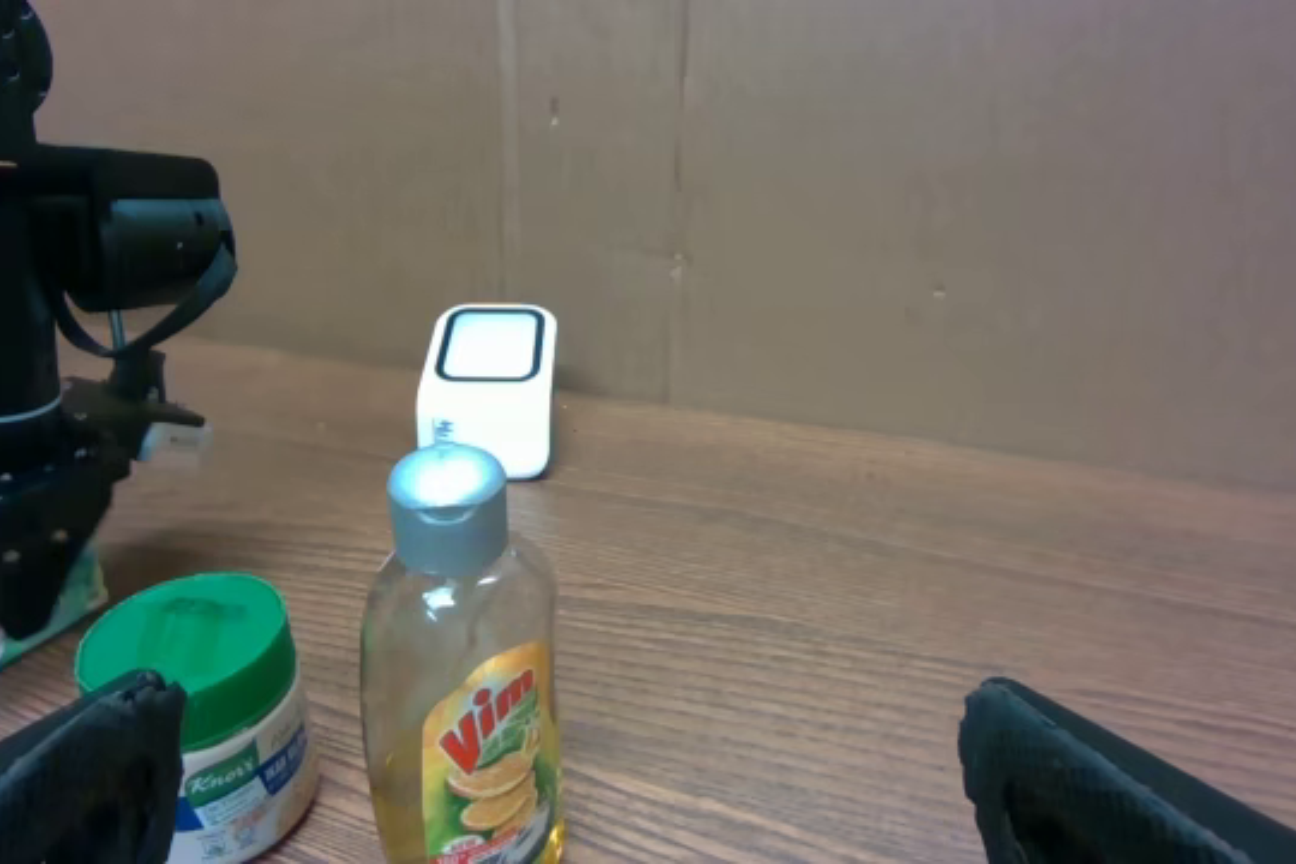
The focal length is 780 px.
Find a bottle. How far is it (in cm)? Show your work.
Location: (462, 721)
Edges: (364, 658), (551, 652)
Apparent span = sqrt((551 - 364)^2 + (658 - 652)^2) = 187 px
Actual span ≈ 5.4 cm
Distance = focal length * actual span / apparent span = 780 * 5.4 / 187 = 22.5 cm
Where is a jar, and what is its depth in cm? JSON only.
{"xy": [200, 627], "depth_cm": 26.6}
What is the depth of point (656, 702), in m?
0.349
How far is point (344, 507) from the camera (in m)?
0.500
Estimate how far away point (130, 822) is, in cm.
8.5
